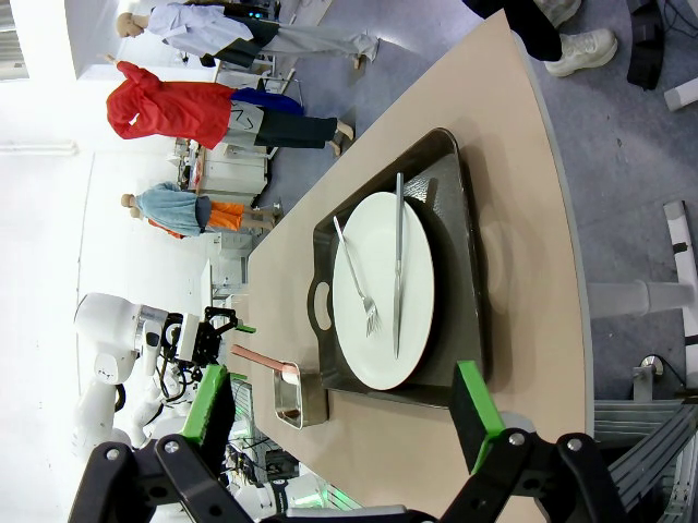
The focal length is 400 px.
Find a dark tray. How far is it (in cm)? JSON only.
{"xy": [437, 180], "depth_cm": 43.8}
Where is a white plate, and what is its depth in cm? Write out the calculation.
Pixel: (369, 231)
Opposite edges: (383, 193), (383, 389)
Size in pixels = 389 - 193 = 196 px
Real size ≈ 25.4 cm
Distance from the camera = focal length · real size / size in pixels = 400 · 25.4 / 196 = 51.8 cm
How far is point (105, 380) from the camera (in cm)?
60.7
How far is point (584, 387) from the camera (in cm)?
26.3
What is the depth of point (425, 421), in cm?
44.3
